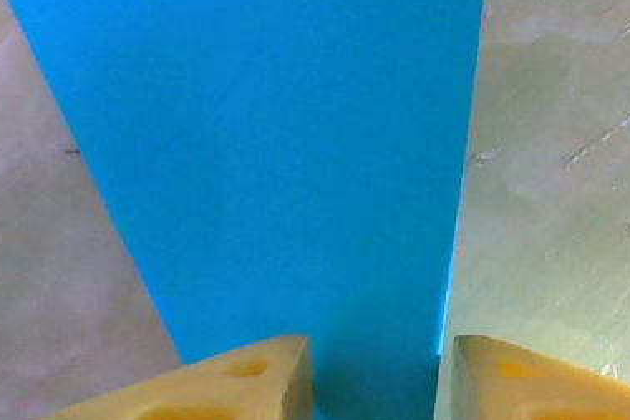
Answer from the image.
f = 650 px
* **in-plane offset from the tool axis to the blue paper @ [257, 25]:** 2.0 cm to the left, then 3.6 cm up
* **fingers to the blue paper @ [257, 25] forward along the gripper's axis:** 2.7 cm
